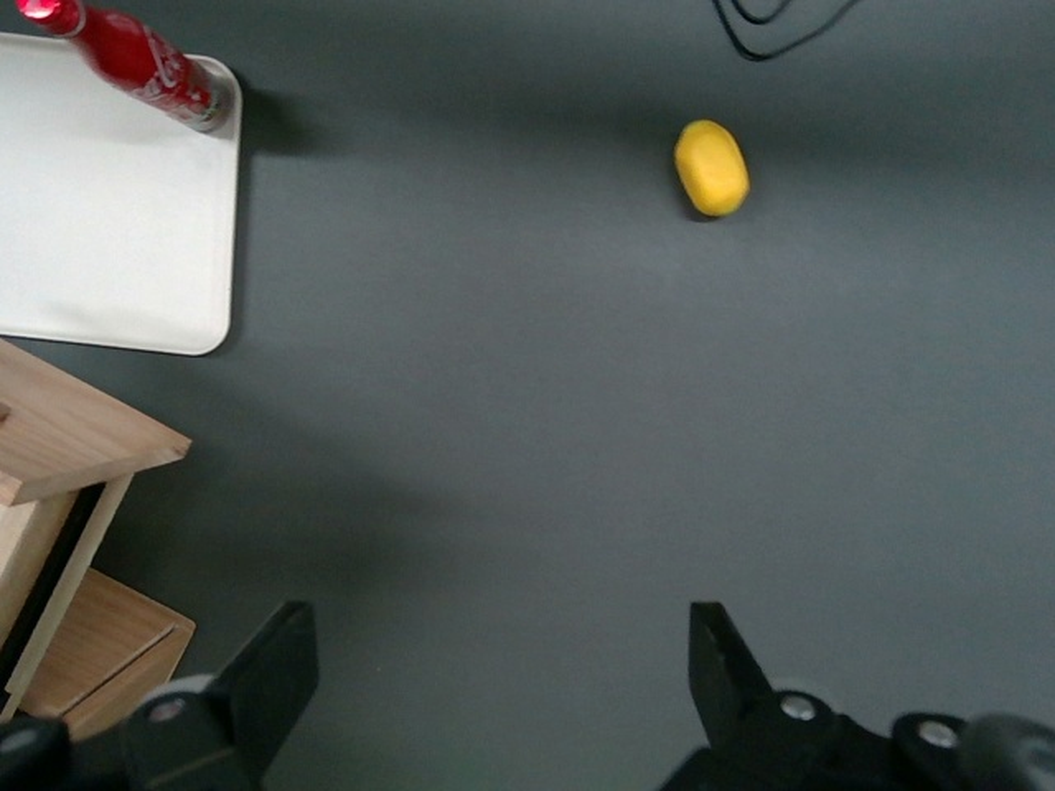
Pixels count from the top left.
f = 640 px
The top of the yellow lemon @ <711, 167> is 0.05 m above the tabletop.
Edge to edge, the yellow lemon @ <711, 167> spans 0.05 m.
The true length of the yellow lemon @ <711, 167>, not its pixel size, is 0.08 m.
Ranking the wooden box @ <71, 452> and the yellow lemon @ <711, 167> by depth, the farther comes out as the yellow lemon.
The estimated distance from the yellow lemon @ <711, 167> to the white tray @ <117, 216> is 0.54 m.
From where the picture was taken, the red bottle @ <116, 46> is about 0.44 m away.
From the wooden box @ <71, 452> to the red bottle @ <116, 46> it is 0.30 m.
